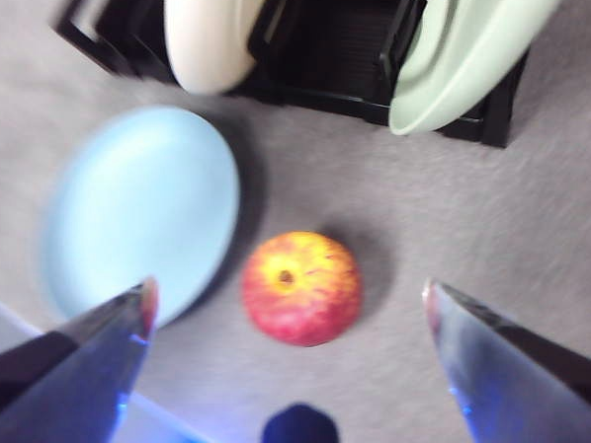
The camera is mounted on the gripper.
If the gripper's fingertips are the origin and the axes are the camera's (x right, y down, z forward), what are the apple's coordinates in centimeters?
[0.4, 1.6, 12.2]
